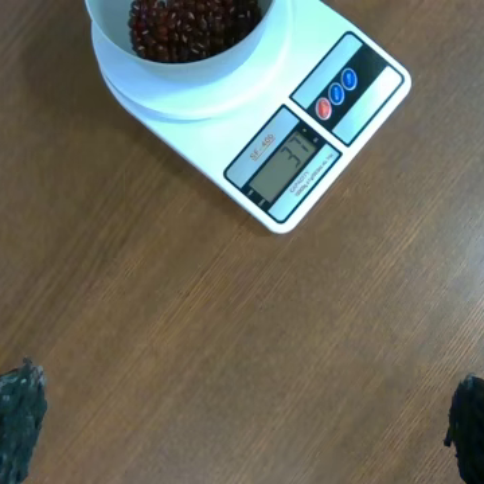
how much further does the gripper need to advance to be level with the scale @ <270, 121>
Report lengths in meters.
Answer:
Approx. 0.247 m.
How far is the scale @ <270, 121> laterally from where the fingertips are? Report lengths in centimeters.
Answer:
Roughly 1.1 cm to the right.
